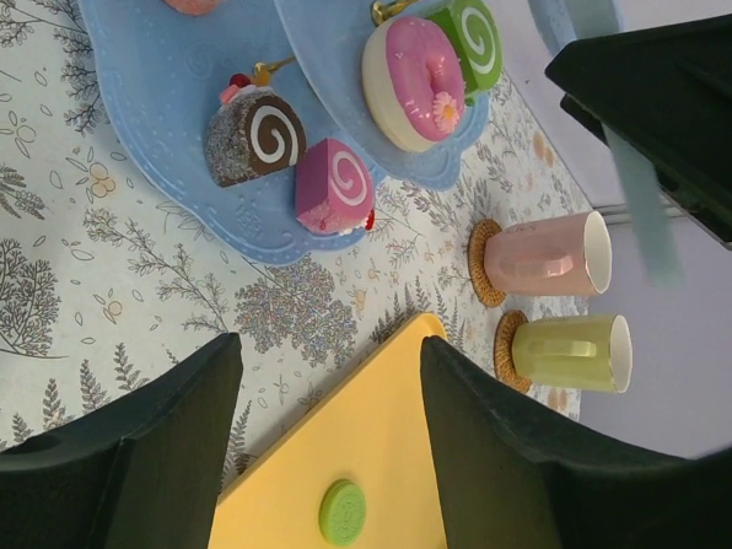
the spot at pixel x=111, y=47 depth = 26 centimeters.
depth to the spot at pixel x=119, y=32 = 27 centimeters.
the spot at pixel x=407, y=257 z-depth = 48 centimeters.
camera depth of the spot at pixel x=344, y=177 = 36 centimeters.
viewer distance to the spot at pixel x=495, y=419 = 9 centimeters.
